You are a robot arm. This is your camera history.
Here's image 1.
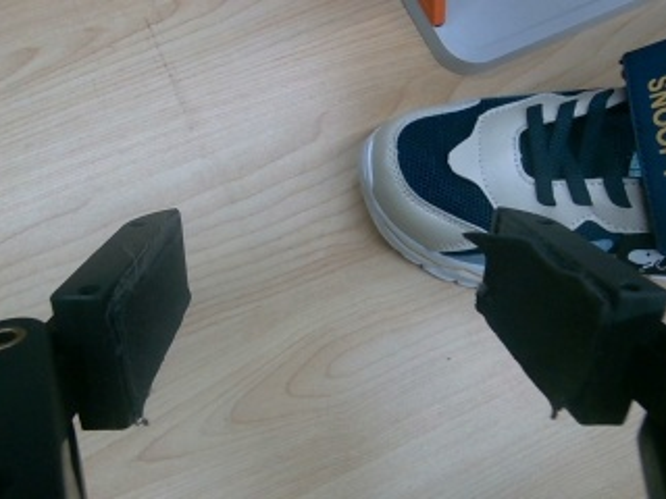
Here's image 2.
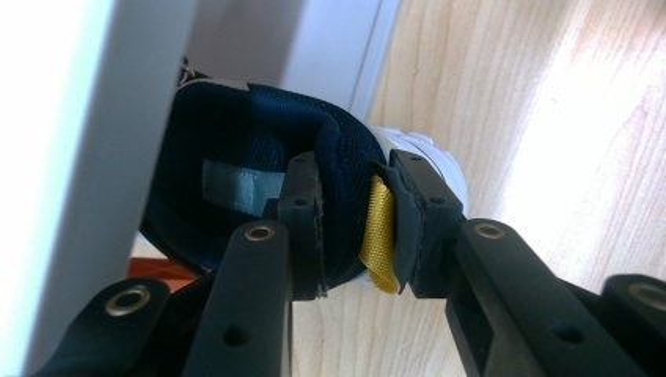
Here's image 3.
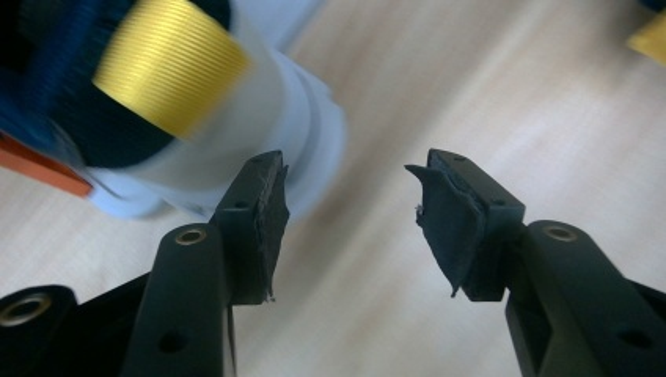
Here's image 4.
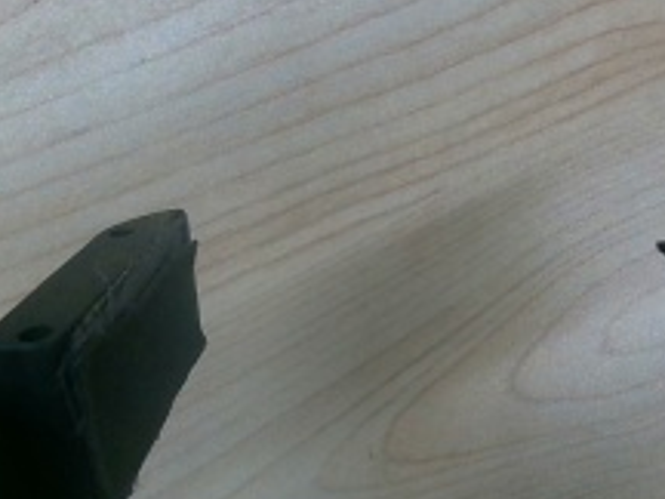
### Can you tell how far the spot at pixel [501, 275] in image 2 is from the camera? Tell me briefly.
I'd say 0.063m.

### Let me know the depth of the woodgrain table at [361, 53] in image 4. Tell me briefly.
0.139m or so.

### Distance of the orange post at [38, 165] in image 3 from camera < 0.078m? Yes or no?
no

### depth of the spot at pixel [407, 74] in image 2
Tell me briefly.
0.201m or so.

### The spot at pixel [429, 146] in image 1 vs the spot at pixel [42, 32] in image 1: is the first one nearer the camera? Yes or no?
yes

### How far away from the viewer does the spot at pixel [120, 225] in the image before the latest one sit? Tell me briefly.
0.178m, roughly.

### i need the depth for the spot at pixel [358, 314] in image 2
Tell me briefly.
Maybe 0.206m.

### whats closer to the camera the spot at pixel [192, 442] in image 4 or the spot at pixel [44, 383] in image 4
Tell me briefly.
The spot at pixel [44, 383] in image 4 is in front.

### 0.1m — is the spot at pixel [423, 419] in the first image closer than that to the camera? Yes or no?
no

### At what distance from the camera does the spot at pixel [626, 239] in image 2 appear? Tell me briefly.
Its depth is about 0.171m.

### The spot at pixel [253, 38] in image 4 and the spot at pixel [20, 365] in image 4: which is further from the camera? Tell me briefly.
The spot at pixel [253, 38] in image 4 is further.

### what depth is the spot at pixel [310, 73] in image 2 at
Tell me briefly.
I'd estimate 0.209m.

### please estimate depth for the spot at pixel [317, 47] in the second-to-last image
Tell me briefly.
Looks like 0.182m.

